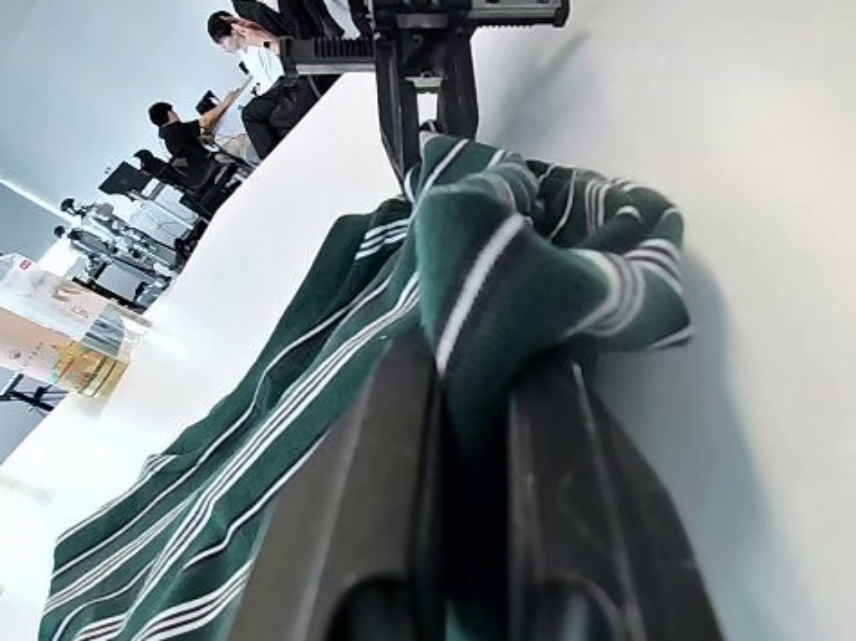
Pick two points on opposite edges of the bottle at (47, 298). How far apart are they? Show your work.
Real span: about 5.9 cm
Endpoints: (36, 322), (58, 277)
Apparent span = sqrt((58 - 36)^2 + (322 - 277)^2) = 50 px
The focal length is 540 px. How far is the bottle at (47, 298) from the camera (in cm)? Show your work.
Distance = focal length * real span / apparent span = 540 * 5.9 / 50 = 63.7 cm
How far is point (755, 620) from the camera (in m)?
0.08
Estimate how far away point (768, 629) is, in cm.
8.2
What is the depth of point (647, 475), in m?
0.06
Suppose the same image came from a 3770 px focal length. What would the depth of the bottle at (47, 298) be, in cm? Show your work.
Distance = focal length * real span / apparent span = 3770 * 5.9 / 50 = 444.9 cm
